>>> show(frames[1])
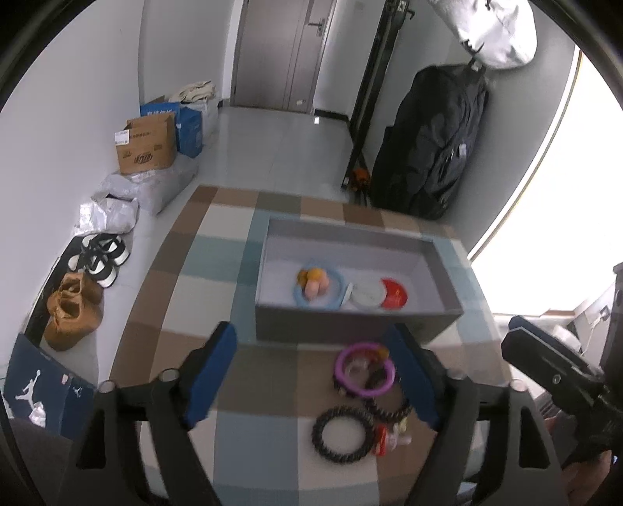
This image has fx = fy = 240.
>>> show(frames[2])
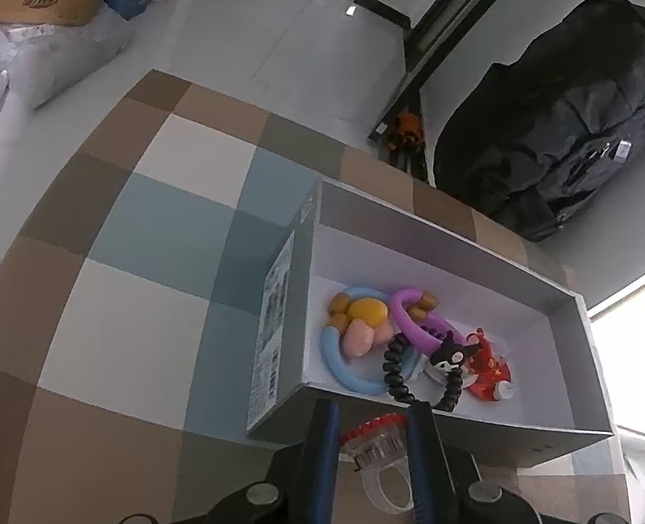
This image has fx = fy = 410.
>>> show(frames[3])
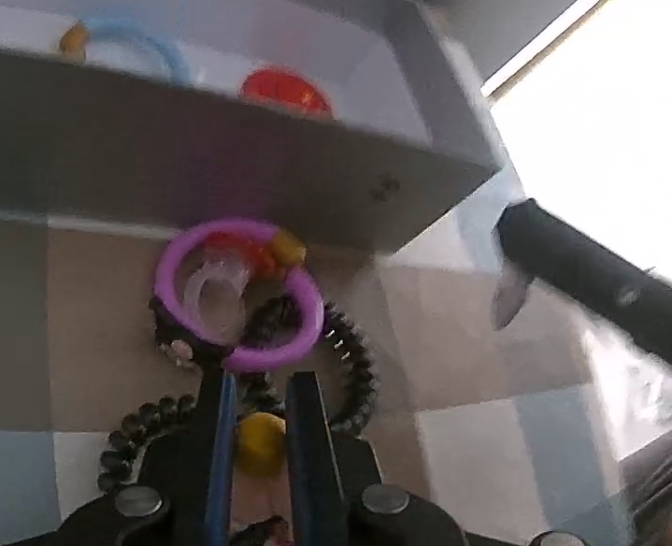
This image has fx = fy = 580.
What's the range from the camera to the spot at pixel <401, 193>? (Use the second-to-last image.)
About 12.4 inches.

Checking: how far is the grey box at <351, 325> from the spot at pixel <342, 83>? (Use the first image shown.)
About 96.0 inches.

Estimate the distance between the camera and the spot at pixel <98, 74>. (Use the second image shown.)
About 33.6 inches.

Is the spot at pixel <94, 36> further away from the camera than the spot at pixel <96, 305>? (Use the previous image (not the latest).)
Yes.

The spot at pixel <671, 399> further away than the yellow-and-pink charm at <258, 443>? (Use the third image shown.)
Yes.

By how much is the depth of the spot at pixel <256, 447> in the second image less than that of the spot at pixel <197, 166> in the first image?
34.4 inches.

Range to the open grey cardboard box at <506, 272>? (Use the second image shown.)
About 8.5 inches.

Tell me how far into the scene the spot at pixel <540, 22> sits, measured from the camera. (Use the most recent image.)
About 18.0 inches.

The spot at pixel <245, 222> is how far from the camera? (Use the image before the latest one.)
About 8.9 inches.

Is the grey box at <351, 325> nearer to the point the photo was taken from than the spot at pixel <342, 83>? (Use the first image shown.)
Yes.

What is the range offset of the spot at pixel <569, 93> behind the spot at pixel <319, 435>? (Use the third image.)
About 17.3 inches.

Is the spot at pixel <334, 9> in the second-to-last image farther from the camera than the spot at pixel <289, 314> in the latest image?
Yes.

